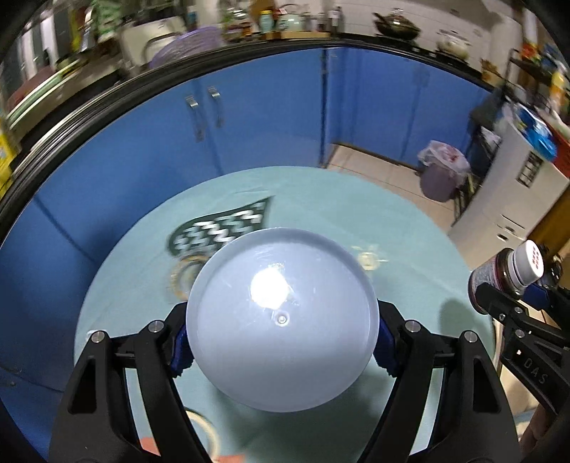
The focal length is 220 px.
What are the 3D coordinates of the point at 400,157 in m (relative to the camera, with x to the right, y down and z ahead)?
(0.795, -0.483, 1.296)

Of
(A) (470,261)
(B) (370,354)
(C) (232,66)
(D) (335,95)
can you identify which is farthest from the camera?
(D) (335,95)

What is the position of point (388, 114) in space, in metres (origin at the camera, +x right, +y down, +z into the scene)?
(0.648, -0.713, 1.127)

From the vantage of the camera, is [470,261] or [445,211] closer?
[470,261]

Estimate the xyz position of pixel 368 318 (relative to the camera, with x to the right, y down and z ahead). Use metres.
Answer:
(0.030, 0.032, 0.069)

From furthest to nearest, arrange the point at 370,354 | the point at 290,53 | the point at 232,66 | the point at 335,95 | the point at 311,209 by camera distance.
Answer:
the point at 335,95 → the point at 290,53 → the point at 232,66 → the point at 311,209 → the point at 370,354

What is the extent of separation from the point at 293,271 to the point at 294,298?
1.0 centimetres

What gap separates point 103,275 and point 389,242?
0.412 m

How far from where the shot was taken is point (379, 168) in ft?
4.374

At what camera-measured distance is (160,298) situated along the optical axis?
221mm

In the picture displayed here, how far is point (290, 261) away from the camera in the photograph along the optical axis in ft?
0.270

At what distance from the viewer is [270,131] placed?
68.0cm

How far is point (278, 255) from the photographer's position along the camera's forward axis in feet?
0.275

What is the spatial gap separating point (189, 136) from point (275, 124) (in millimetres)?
363

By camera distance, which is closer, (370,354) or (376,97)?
(370,354)

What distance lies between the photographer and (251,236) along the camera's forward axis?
0.086 metres

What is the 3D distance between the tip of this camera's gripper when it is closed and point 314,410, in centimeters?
12.9

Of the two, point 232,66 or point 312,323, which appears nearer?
point 312,323

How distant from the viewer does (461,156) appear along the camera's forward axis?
0.944m

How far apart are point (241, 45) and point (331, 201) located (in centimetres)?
52.5

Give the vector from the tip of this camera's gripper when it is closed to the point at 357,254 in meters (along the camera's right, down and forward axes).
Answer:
(0.084, -0.004, 0.113)

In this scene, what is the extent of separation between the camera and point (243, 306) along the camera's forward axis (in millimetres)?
75

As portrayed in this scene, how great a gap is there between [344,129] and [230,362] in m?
1.579

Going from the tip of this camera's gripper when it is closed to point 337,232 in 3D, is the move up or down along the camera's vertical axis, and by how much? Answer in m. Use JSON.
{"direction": "up", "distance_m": 0.029}

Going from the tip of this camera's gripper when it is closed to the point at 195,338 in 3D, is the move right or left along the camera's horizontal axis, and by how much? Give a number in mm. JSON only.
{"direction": "left", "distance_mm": 32}

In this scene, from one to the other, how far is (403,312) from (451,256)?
0.114 metres

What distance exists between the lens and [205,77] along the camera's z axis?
363mm
